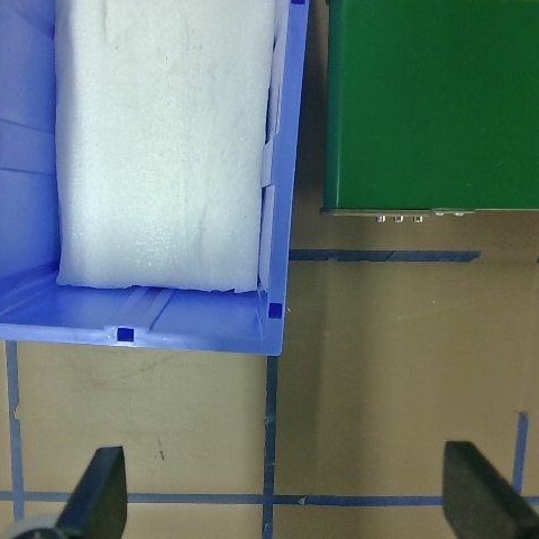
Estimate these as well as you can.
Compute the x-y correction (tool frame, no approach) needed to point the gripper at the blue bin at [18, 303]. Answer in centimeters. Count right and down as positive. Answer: -17.2, -1.0
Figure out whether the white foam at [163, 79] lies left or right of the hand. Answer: left
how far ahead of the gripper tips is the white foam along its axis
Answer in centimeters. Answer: 27.3
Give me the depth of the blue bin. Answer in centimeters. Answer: 37.2
